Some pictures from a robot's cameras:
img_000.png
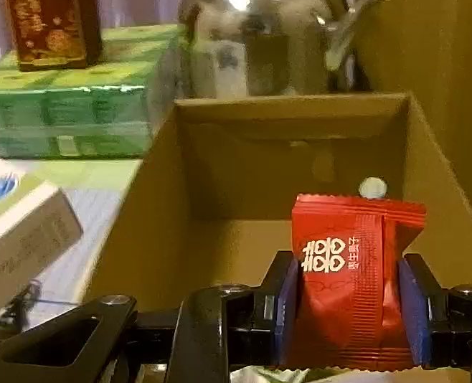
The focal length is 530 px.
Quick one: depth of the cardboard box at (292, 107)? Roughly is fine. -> 18 inches
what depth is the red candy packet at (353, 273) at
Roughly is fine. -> 5 inches
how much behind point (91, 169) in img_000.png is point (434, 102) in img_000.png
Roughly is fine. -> 6 inches
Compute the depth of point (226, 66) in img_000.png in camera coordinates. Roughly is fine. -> 25 inches
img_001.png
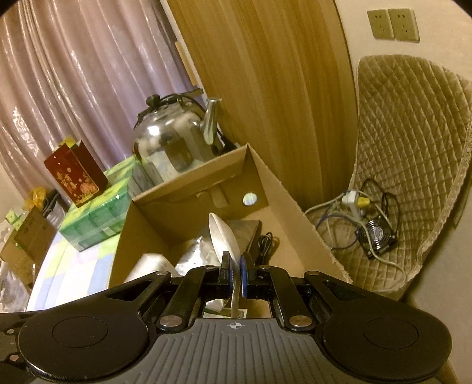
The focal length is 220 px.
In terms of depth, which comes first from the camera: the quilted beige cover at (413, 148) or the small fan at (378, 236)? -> the quilted beige cover
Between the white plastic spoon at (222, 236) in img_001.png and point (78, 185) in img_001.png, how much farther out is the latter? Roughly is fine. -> 12 inches
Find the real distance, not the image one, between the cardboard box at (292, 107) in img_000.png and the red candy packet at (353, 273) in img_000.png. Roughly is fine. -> 13 inches
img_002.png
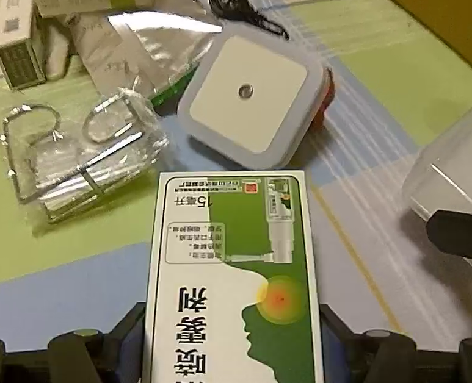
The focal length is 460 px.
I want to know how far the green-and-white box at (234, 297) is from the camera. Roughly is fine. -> 6 inches
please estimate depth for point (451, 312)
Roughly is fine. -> 7 inches
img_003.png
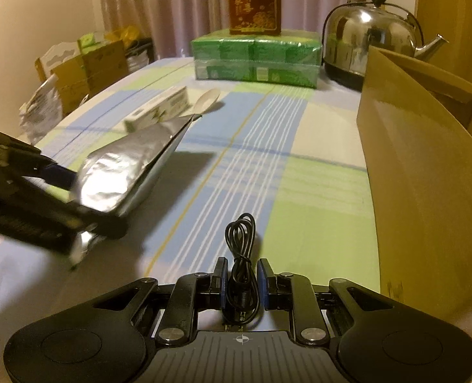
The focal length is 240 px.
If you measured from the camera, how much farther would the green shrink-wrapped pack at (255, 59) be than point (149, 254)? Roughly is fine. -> 9 inches
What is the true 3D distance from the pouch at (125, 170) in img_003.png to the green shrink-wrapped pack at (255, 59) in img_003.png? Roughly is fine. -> 14 inches
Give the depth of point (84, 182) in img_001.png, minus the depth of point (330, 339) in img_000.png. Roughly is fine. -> 13 inches
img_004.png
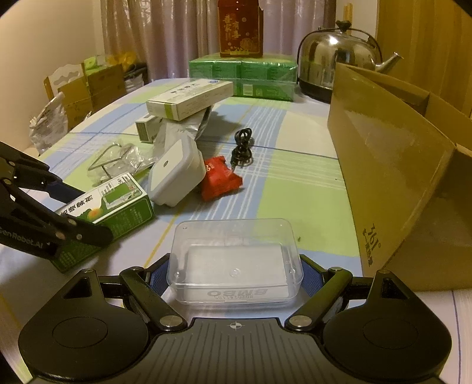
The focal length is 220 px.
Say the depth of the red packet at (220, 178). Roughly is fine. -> 9 inches
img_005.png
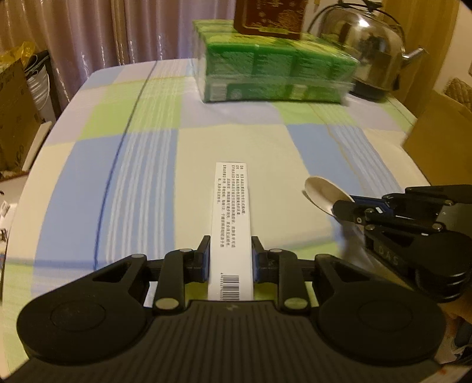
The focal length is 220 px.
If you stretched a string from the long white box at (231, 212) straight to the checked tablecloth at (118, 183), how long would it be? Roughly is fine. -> 5 inches
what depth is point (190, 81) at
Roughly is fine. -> 14 inches
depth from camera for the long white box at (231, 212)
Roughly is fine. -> 6 inches
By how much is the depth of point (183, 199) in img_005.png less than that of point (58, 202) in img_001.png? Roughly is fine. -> 43 inches
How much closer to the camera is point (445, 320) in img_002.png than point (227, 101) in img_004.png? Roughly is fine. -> 11 inches
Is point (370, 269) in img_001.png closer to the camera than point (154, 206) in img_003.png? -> no
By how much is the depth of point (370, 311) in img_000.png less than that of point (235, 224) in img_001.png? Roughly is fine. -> 8 inches
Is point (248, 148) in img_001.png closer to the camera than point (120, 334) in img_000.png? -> no
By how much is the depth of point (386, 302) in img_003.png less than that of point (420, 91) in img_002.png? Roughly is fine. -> 9 inches
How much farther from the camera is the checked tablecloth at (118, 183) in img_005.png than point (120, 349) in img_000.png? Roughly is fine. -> 5 inches
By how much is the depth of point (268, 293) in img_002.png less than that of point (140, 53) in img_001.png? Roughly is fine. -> 35 inches
